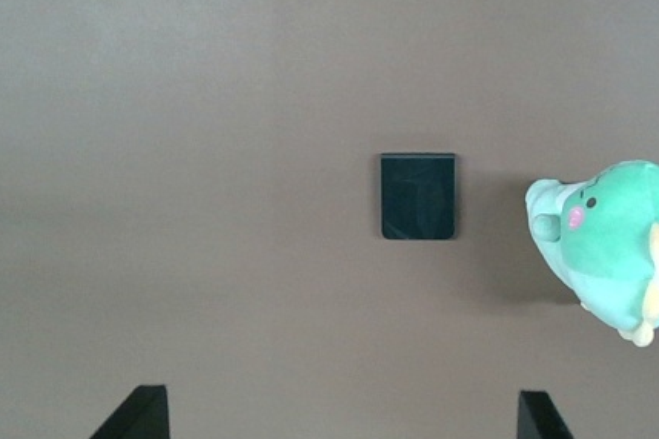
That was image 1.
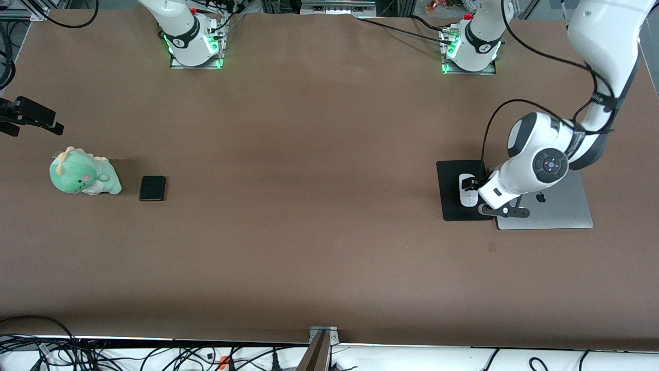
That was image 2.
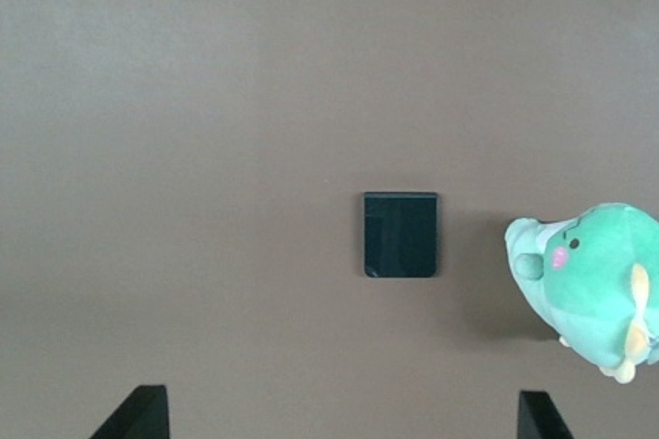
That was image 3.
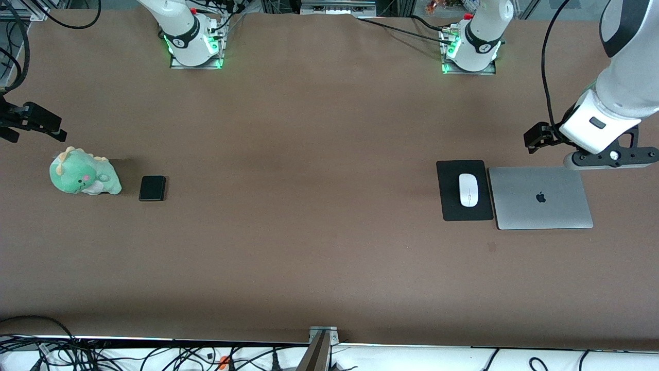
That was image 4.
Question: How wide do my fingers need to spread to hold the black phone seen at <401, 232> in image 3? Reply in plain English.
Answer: The physical width of the black phone seen at <401, 232> in image 3 comes out to 74 mm.

